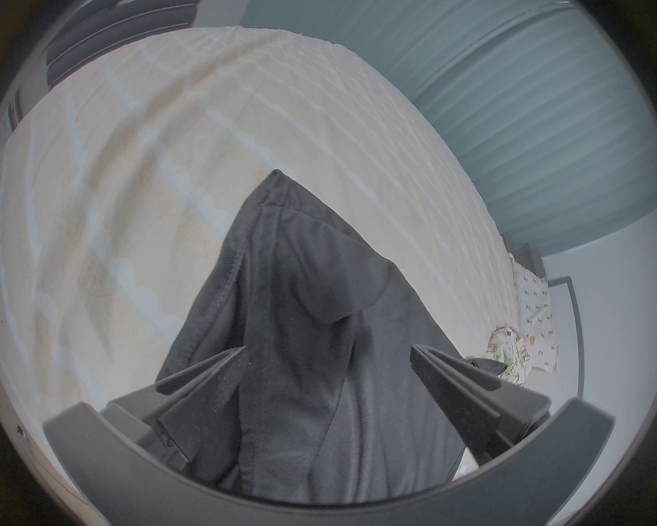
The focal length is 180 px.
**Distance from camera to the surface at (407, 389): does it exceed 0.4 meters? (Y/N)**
N.

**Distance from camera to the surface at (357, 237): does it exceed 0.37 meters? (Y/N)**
N.

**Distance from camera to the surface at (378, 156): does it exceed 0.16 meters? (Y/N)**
Y.

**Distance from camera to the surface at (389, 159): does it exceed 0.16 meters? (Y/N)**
Y.

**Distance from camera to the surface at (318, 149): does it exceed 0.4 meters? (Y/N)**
N.

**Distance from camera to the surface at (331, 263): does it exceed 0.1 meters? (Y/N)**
Y.

